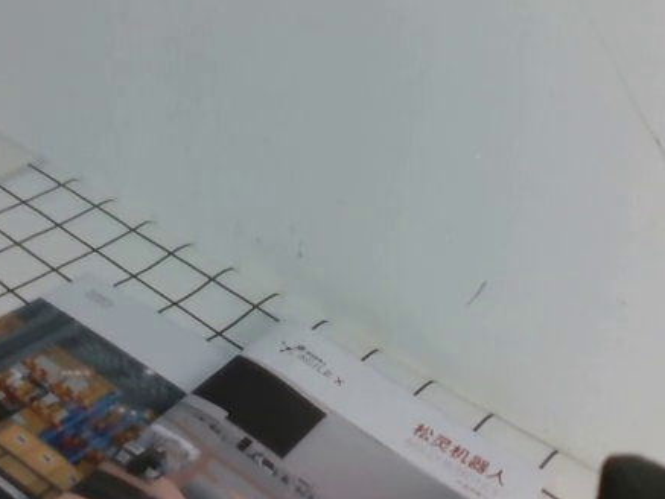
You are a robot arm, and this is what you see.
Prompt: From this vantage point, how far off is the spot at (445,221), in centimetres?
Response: 59.7 centimetres

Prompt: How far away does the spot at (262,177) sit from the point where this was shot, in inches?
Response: 27.0 inches

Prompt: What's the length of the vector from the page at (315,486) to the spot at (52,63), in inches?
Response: 17.5 inches

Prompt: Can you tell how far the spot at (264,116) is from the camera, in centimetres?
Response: 65.7 centimetres

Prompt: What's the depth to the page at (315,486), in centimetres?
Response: 54.7 centimetres

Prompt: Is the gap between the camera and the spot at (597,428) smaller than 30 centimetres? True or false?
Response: False

